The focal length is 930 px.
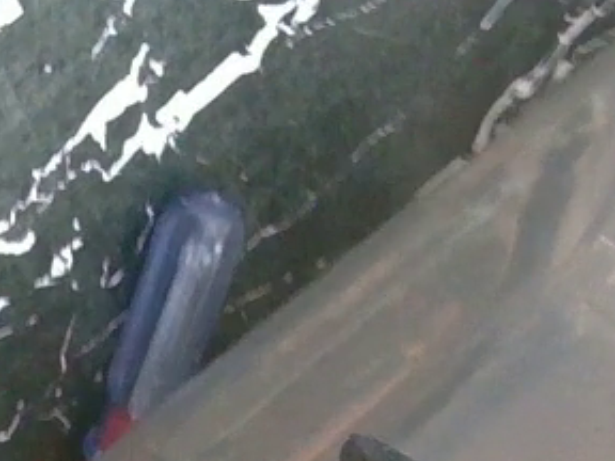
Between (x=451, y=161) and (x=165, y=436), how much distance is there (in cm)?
12.6

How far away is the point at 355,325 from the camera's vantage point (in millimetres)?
320

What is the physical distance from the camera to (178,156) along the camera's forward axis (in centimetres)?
21.5

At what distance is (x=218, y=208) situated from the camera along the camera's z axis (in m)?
0.225

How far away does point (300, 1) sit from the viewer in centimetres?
21.8

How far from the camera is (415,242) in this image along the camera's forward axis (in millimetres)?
324

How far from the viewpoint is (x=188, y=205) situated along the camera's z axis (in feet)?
0.727

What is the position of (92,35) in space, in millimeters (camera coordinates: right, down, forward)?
(-41, -37, 177)

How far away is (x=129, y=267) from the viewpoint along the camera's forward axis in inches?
8.77

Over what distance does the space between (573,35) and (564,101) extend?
0.029 meters

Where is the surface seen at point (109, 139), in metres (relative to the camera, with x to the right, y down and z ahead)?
(-0.042, -0.019, 0.196)

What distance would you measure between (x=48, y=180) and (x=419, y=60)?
4.70 inches

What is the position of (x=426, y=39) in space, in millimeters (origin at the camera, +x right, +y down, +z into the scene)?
(29, -50, 265)

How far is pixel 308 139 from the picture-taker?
9.81 inches

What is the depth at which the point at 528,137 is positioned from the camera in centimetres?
34.5

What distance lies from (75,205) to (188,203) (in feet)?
0.107
